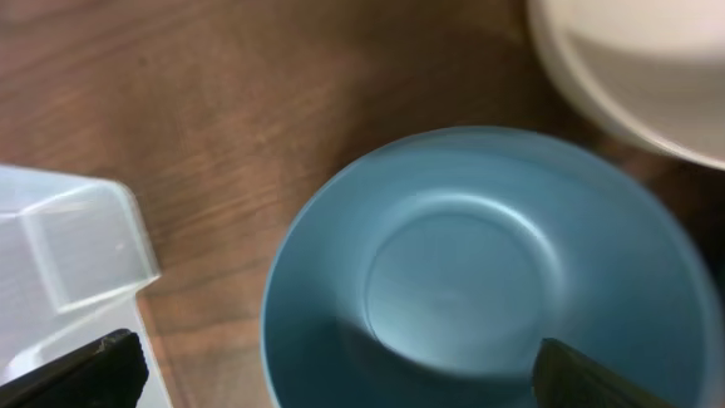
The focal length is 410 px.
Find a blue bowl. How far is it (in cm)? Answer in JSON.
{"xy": [479, 244], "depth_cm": 21.1}
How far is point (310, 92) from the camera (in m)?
0.220
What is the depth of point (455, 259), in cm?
21.4
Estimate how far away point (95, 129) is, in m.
0.246
